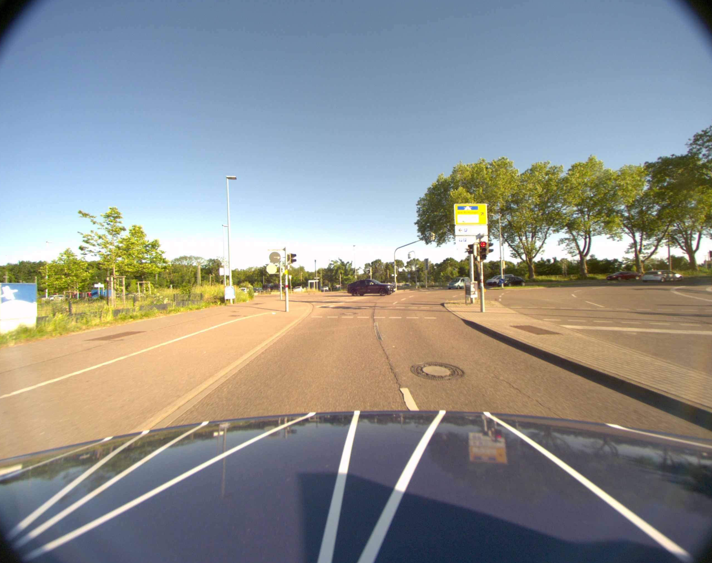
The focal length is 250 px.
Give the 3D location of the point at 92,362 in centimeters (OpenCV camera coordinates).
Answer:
(-545, 167, 523)

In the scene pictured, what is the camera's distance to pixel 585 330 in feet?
24.6

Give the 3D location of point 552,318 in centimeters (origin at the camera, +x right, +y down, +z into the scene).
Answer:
(761, 144, 970)

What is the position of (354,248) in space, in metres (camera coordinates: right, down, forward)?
(-0.34, -6.19, 47.95)

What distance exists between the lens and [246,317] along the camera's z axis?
11763 millimetres

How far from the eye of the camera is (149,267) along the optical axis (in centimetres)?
2012

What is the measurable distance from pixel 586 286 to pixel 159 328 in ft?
124

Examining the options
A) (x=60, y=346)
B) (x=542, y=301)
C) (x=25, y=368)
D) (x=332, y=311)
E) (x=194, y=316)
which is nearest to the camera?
(x=25, y=368)

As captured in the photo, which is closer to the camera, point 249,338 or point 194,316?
point 249,338

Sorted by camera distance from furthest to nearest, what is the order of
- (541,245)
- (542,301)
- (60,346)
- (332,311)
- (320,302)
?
(541,245), (320,302), (542,301), (332,311), (60,346)

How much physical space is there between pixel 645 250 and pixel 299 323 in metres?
71.3

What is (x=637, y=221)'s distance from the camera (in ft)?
152

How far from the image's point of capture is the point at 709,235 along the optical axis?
46575 mm

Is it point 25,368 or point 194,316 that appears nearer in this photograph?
point 25,368

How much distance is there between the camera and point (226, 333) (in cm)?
822

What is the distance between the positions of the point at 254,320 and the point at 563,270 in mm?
74760

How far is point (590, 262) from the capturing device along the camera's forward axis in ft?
194

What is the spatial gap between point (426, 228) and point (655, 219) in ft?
142

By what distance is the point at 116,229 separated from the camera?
1354 centimetres

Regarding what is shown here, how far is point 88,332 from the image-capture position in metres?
7.90

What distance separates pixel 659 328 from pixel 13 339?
718 inches

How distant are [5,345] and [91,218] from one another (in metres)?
9.38

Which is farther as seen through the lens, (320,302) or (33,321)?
(320,302)
